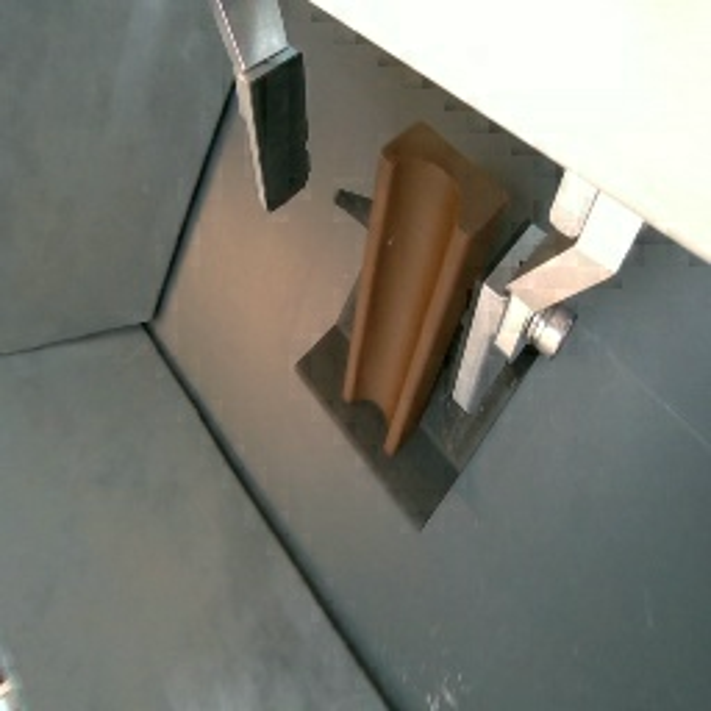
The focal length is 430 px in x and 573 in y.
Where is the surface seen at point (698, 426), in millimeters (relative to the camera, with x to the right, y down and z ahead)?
(184, 28, 225)

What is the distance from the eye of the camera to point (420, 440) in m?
0.29

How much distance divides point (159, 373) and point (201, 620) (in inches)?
7.11

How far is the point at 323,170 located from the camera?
1.068 ft

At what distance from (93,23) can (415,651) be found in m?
0.43

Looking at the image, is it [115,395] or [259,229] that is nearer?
[259,229]

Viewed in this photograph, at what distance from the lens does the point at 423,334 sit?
0.21m

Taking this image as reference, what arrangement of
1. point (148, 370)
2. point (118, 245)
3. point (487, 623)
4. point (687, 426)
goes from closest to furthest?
point (687, 426) → point (487, 623) → point (118, 245) → point (148, 370)

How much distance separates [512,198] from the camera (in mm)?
264

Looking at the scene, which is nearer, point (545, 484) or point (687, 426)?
point (687, 426)

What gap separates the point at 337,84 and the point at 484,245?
186 mm

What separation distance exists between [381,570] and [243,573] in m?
0.12

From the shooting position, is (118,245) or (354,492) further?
(118,245)

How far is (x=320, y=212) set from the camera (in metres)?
0.33

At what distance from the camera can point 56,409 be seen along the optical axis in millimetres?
414

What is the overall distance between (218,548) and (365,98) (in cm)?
29.4

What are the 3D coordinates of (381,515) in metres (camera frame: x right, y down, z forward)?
(0.026, 0.090, 0.326)

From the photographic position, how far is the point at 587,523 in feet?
0.84

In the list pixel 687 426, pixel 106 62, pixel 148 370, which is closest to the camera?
pixel 687 426

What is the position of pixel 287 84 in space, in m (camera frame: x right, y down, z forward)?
(-0.020, -0.068, 0.145)

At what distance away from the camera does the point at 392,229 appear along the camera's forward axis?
202 millimetres

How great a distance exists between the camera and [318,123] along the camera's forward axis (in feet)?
1.06

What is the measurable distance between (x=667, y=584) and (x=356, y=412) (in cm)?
19.3
